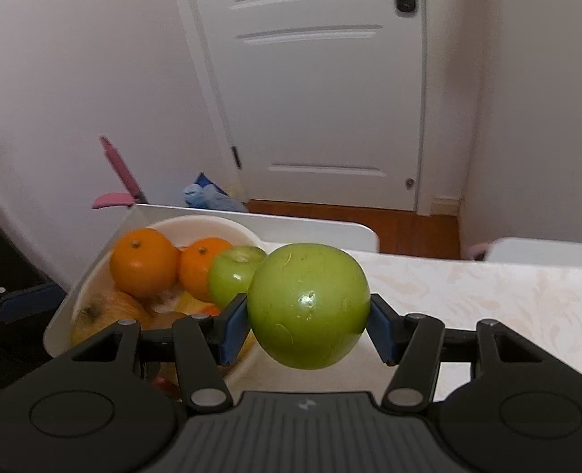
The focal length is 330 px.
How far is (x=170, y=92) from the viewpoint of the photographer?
1.028 meters

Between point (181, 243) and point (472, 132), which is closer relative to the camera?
point (181, 243)

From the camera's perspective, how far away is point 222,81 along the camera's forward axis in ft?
3.800

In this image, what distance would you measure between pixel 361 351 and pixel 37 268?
535 mm

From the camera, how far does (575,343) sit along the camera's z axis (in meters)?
0.198

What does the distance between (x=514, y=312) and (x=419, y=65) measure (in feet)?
3.072

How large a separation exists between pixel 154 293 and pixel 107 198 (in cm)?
36.8

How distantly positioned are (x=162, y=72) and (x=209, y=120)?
0.339m

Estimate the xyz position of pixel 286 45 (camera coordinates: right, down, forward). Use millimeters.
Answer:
(-19, -639, 993)

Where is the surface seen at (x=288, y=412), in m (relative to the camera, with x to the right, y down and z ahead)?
(-0.001, 0.032, 0.055)

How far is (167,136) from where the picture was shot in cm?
106.2

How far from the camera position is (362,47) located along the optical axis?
927mm

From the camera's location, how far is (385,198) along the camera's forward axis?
1.371 metres

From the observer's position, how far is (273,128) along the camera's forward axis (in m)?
1.267

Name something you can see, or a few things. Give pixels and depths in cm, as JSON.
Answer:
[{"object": "bench", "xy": [503, 304], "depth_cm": 24.5}, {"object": "green apple", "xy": [308, 304], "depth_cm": 11.3}]

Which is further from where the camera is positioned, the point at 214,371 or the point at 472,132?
the point at 472,132

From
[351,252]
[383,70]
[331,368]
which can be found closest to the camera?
[331,368]

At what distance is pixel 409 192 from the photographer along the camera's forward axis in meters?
1.311
